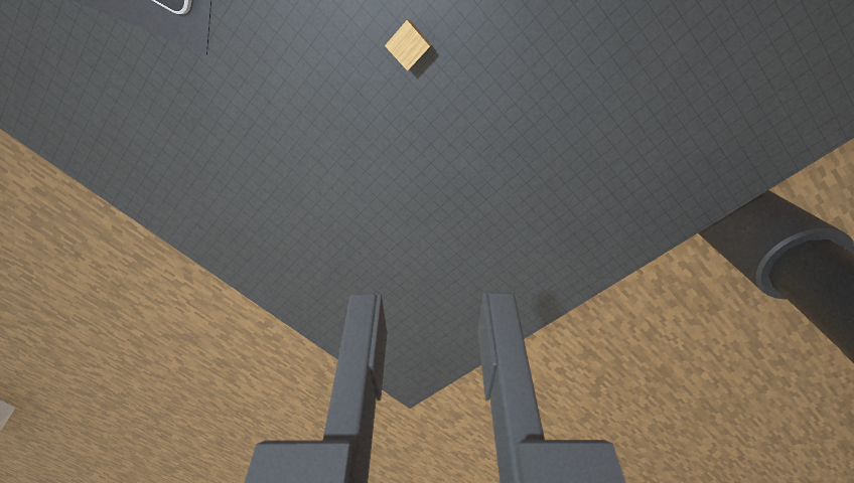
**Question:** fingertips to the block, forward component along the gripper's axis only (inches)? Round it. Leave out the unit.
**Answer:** 11

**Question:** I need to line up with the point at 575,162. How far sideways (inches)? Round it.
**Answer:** right: 6

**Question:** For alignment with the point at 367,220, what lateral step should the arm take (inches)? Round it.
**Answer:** left: 3

